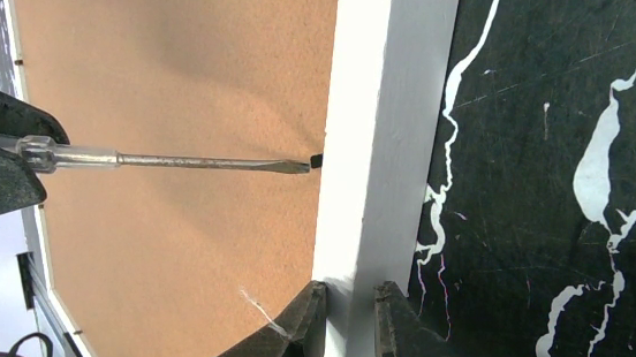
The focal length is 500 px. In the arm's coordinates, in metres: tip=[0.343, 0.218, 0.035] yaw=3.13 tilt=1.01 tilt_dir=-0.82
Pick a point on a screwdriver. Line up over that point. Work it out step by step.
Screwdriver: at (46, 154)
Going straight down, the gripper lands at: (349, 291)
Error right in the picture ≈ -0.042 m
Error up in the picture ≈ 0.043 m
Picture right, in the arm's axes = (cos(yaw), sin(yaw)) = (cos(3.13), sin(3.13)) = (-1.000, 0.012)
Picture up, in the arm's axes = (-sin(yaw), cos(yaw)) = (-0.012, -1.000)
Move = error right * picture right + error up * picture up = -0.042 * (-1.000, 0.012) + 0.043 * (-0.012, -1.000) = (0.041, -0.044) m
New position = tip + move = (0.343, 0.218) + (0.041, -0.044) = (0.384, 0.174) m
Length of the move = sqrt(0.041^2 + (-0.044)^2) = 0.060 m
Lined up before moving (within 0.02 m)? 0.060 >= 0.02, so no
